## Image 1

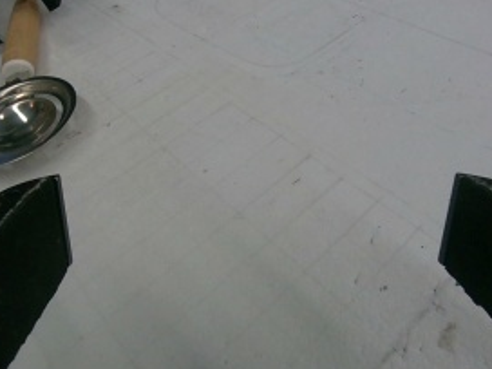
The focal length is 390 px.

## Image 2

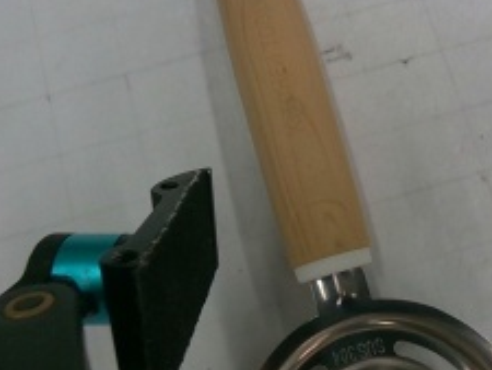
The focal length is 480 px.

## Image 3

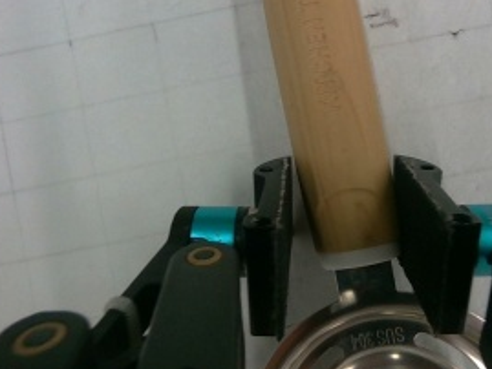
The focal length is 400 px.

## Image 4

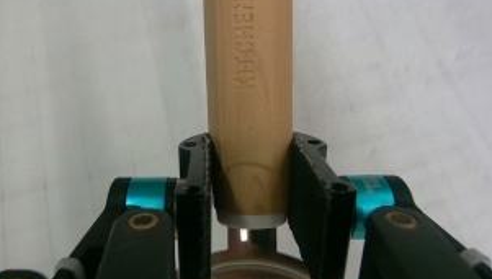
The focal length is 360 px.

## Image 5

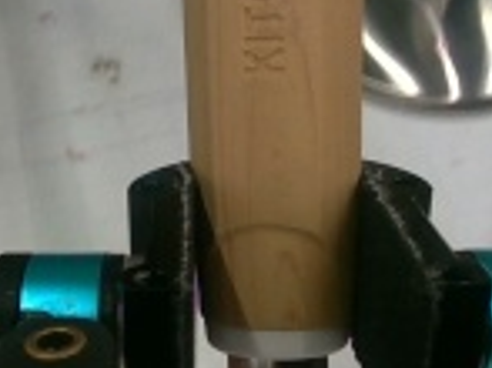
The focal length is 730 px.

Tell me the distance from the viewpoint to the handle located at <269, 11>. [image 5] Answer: That's 0.088 m.
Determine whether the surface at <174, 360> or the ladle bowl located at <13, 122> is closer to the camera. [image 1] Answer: The surface at <174, 360>, I think.
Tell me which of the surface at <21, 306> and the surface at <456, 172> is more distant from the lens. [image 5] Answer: That would be the surface at <456, 172>.
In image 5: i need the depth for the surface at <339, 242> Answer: Maybe 0.091 m.
